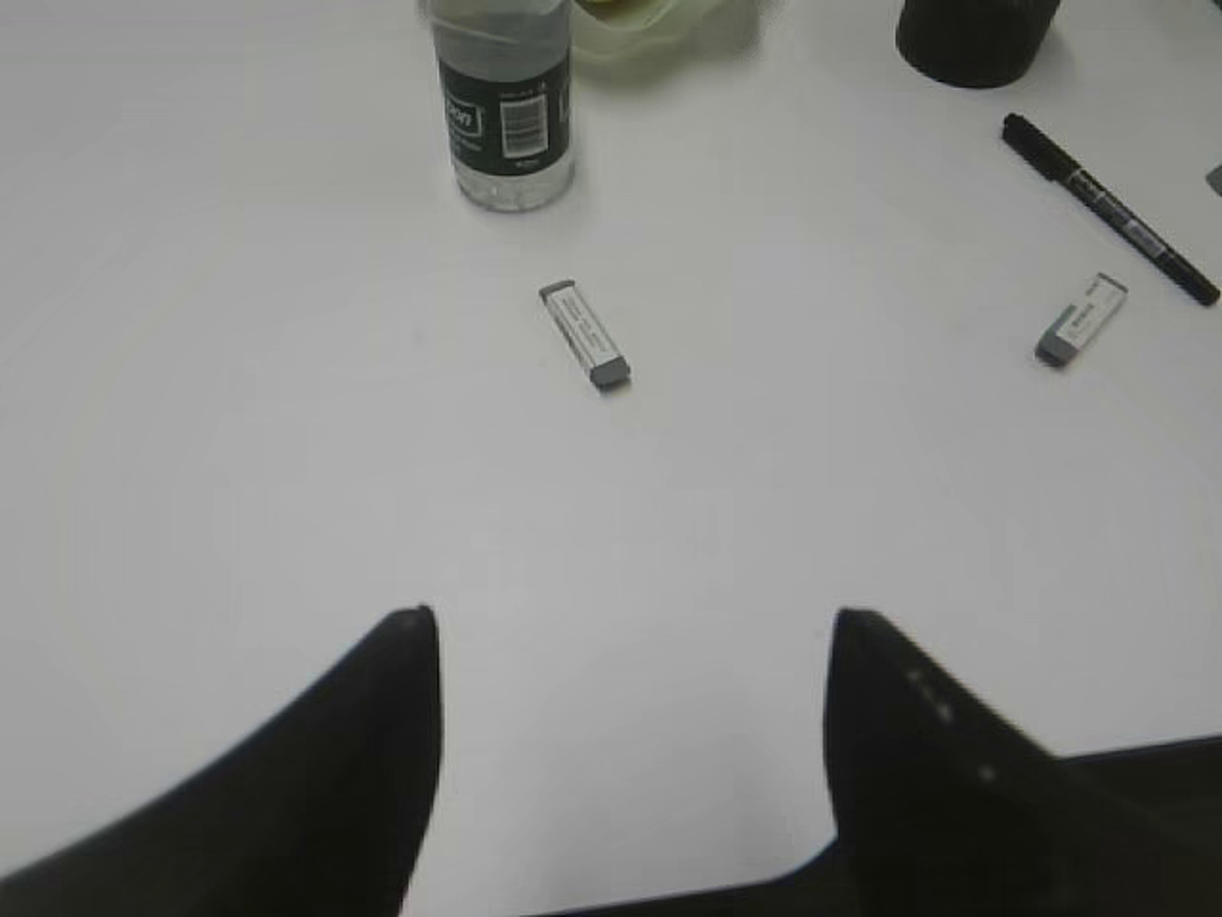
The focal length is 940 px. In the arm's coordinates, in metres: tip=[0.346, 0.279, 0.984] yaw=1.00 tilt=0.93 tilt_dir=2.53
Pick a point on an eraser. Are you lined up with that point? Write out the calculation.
Eraser: at (1083, 319)
Spot straight below the gripper: (584, 881)
Error right in the picture ≈ 0.216 m
Error up in the picture ≈ 0.228 m
Picture right, in the arm's axes = (cos(yaw), sin(yaw)) = (cos(1.00), sin(1.00)) = (0.540, 0.841)
Picture up, in the arm's axes = (-sin(yaw), cos(yaw)) = (-0.841, 0.540)
Move = error right × picture right + error up × picture up = 0.216 × (0.540, 0.841) + 0.228 × (-0.841, 0.540) = (-0.075, 0.305) m
New position = tip + move = (0.346, 0.279) + (-0.075, 0.305) = (0.271, 0.584) m
Distance to move = √((-0.075)² + 0.305²) = 0.314 m
Lined up (within 0.02 m)? 0.314 ≥ 0.02, so no
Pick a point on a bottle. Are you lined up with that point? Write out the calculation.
Bottle: at (503, 48)
Spot straight below the gripper: (584, 881)
Error right in the picture ≈ -0.042 m
Error up in the picture ≈ 0.296 m
Picture right, in the arm's axes = (cos(yaw), sin(yaw)) = (cos(1.00), sin(1.00)) = (0.540, 0.841)
Picture up, in the arm's axes = (-sin(yaw), cos(yaw)) = (-0.841, 0.540)
Move = error right × picture right + error up × picture up = -0.042 × (0.540, 0.841) + 0.296 × (-0.841, 0.540) = (-0.272, 0.125) m
New position = tip + move = (0.346, 0.279) + (-0.272, 0.125) = (0.074, 0.404) m
Distance to move = √((-0.272)² + 0.125²) = 0.299 m
Lined up (within 0.02 m)? 0.299 ≥ 0.02, so no
